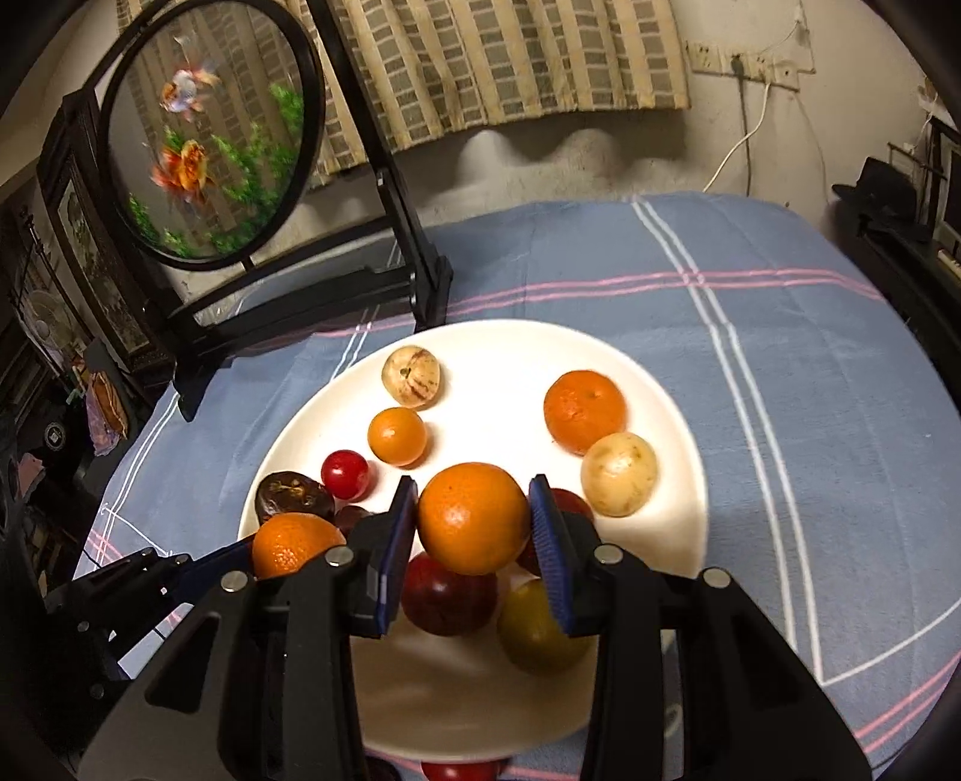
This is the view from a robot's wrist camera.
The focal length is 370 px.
Can I get the width of the orange at pixel (472, 510) (m)?
0.035 metres

Does the tan fruit at pixel (412, 372) stretch wider than 0.02 metres?
Yes

I need to know which of the orange at pixel (472, 510) and the red fruit at pixel (345, 473) is farther from the camera.
The red fruit

